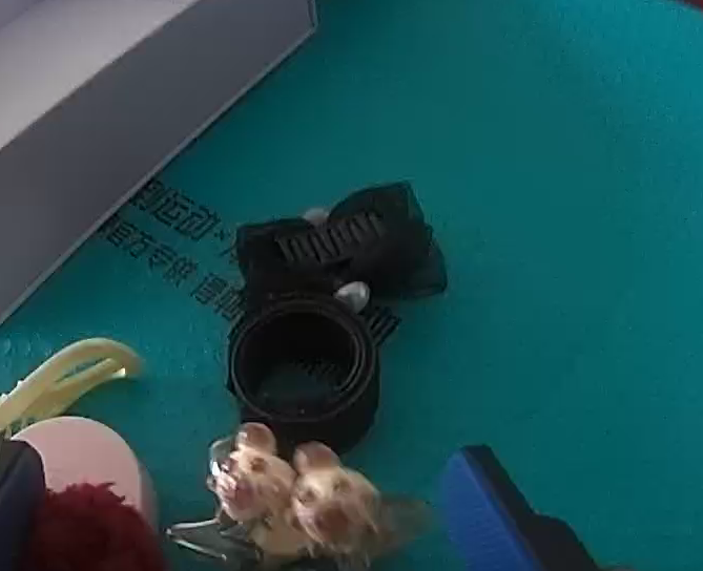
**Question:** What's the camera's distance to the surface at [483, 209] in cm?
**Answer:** 23.7 cm

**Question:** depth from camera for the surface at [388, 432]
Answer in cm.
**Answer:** 18.5 cm

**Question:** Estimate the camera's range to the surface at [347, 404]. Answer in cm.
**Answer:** 16.3 cm

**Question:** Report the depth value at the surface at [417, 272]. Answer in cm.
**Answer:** 19.8 cm

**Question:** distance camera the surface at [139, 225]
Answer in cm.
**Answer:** 24.3 cm

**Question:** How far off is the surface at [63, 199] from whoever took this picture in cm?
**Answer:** 22.1 cm

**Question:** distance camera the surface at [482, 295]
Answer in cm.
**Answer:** 21.4 cm

